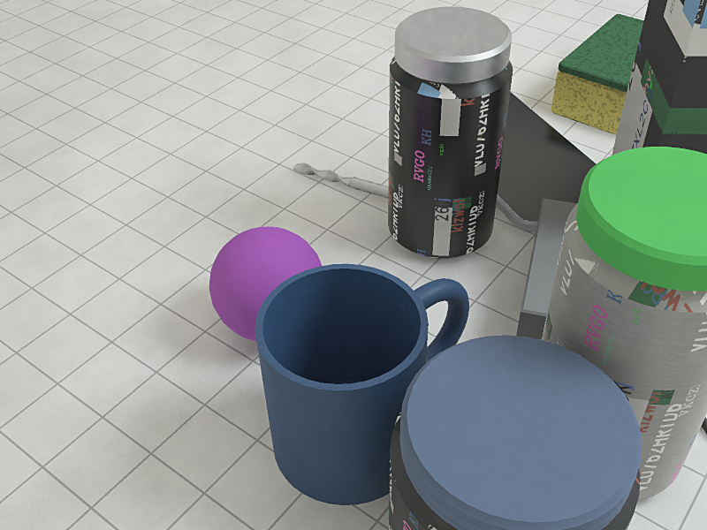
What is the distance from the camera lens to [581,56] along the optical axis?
1.793ft

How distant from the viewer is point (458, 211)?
16.76 inches

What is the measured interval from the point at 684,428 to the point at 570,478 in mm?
87

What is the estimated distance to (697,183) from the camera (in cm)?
27.3

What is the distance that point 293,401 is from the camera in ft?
0.99

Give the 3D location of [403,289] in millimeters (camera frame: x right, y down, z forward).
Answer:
(21, 10, 326)

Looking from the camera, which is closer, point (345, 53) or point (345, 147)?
point (345, 147)

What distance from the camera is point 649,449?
30.7cm

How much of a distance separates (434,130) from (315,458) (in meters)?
0.17

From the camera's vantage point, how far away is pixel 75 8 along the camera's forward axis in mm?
716

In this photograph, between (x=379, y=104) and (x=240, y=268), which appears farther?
(x=379, y=104)

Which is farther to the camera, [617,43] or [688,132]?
[617,43]

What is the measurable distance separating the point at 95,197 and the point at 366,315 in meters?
0.24

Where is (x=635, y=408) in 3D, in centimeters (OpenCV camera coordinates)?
(10.4, 5.3, 29.1)

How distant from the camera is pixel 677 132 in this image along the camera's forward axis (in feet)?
1.21

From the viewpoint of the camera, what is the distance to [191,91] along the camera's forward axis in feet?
1.98

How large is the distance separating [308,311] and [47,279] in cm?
18.6
